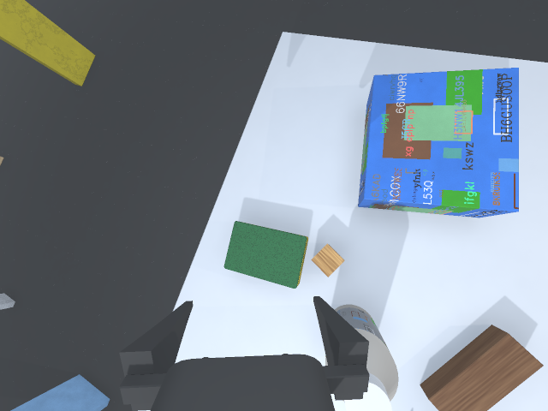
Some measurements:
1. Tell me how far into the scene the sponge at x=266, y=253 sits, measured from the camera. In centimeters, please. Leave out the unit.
30.3
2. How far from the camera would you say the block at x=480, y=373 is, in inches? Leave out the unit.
9.1
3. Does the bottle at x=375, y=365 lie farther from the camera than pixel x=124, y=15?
No.
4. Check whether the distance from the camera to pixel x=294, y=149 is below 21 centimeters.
No.
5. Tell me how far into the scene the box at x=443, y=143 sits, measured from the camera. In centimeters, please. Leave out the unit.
23.9
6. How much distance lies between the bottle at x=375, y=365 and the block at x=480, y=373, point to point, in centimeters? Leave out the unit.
14.9
